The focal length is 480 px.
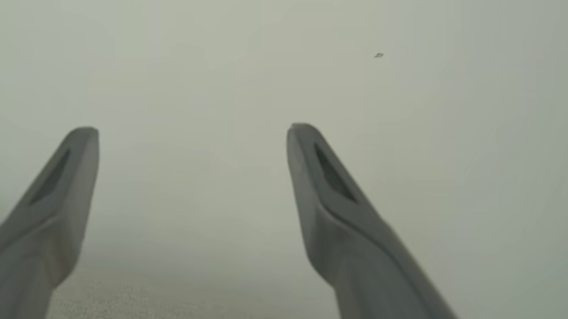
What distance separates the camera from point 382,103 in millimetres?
437

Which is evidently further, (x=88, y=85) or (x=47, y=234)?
(x=88, y=85)

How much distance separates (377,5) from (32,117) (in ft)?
1.051

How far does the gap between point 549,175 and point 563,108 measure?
2.69 inches

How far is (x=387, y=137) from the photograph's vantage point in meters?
0.453

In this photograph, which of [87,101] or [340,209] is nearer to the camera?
[340,209]

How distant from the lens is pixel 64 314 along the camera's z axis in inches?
12.20

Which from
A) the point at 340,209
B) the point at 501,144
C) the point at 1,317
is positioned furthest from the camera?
the point at 501,144

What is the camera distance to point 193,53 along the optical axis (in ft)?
1.306

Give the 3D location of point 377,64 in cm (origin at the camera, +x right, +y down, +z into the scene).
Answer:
(7.9, -8.3, 42.0)

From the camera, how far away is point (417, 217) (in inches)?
19.54

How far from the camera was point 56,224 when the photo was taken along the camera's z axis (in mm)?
80

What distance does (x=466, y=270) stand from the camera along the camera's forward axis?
53.2 cm

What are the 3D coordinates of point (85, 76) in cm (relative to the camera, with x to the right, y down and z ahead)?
(-17.6, -7.4, 39.6)

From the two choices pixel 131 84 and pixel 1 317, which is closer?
pixel 1 317

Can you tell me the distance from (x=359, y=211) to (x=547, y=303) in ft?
1.850

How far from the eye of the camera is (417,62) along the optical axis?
423 mm

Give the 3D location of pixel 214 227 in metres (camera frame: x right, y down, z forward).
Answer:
(-0.071, 0.069, 0.481)

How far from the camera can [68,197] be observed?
85 millimetres

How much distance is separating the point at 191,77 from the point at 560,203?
1.238 feet

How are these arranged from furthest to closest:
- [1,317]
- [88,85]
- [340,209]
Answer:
1. [88,85]
2. [340,209]
3. [1,317]

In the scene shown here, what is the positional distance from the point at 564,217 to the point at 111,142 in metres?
0.448

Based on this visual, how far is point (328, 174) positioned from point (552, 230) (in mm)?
496
